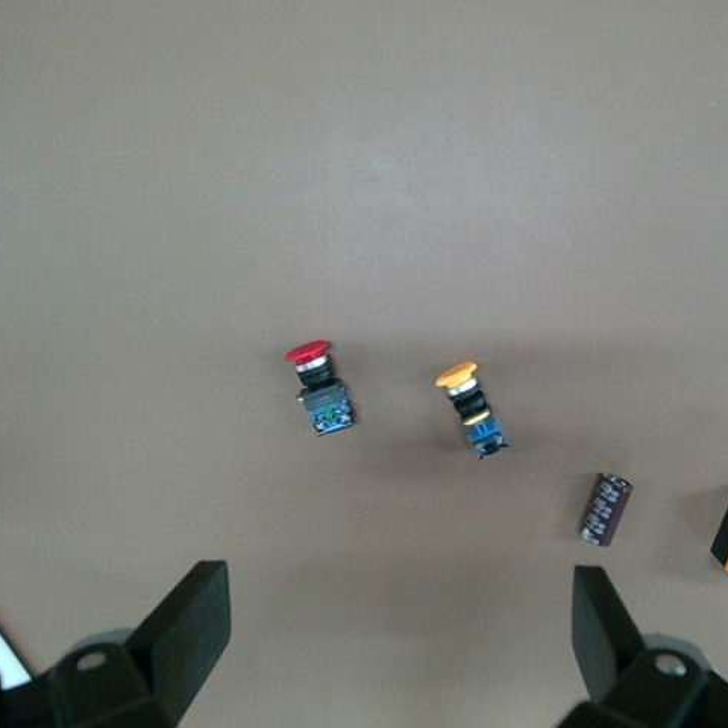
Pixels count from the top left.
the red-capped button alignment move from the gripper's centerline = 101 millimetres to the left, 32 millimetres up
the red-capped button forward offset from fingertips along the approach axis = 340 millimetres
